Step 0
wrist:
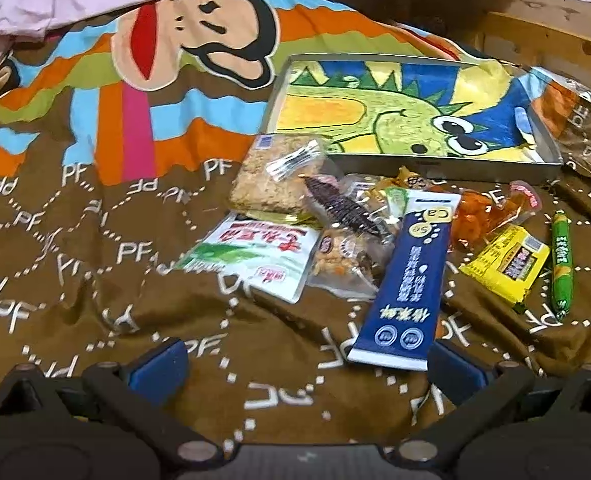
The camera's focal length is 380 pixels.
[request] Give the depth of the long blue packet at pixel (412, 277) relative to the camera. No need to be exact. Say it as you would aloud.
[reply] twenty-three centimetres
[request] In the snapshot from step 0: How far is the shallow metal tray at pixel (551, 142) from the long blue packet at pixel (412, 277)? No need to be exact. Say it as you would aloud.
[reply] thirty-one centimetres
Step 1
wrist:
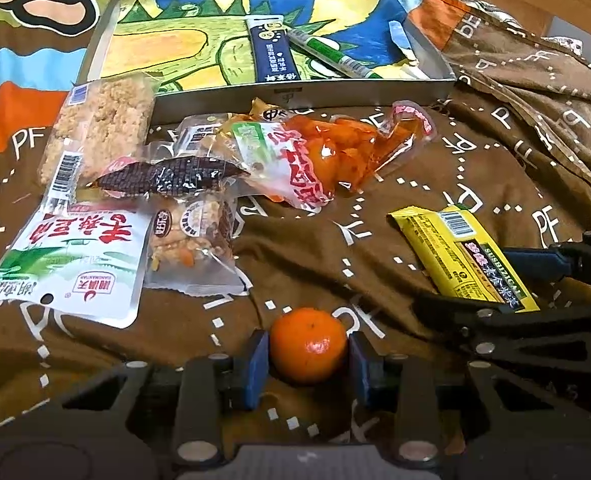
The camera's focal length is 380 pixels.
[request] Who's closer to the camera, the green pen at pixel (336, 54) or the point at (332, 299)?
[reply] the point at (332, 299)
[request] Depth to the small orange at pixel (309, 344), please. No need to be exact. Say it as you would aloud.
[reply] fourteen centimetres
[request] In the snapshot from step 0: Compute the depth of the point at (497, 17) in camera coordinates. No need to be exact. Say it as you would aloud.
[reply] sixty centimetres
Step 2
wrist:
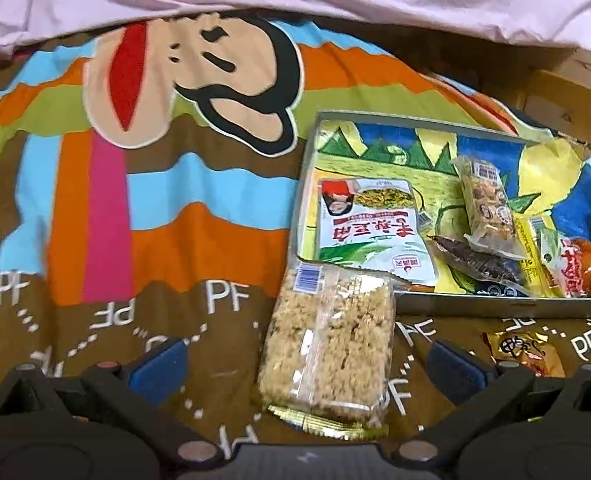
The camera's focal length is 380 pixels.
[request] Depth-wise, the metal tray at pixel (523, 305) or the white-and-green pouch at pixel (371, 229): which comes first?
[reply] the metal tray
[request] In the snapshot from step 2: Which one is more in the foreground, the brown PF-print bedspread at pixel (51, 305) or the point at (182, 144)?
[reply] the brown PF-print bedspread at pixel (51, 305)
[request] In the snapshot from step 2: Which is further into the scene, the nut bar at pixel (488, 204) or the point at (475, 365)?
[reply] the nut bar at pixel (488, 204)
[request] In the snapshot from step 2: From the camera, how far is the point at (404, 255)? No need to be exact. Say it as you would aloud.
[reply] twenty-nine centimetres
